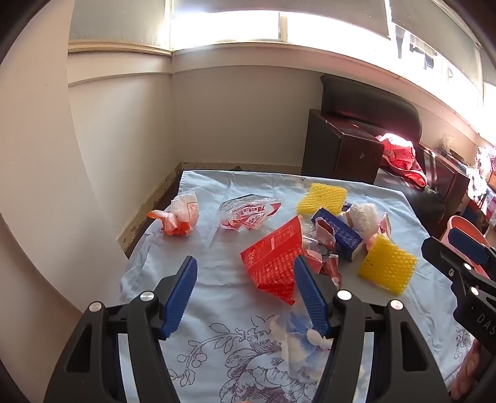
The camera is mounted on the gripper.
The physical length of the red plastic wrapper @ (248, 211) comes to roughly 8.3 centimeters.
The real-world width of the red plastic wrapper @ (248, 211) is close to 5.0 centimeters.
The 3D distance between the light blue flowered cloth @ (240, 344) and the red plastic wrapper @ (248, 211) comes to 17.6 centimeters.
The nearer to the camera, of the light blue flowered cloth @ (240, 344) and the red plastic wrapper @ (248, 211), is the light blue flowered cloth.
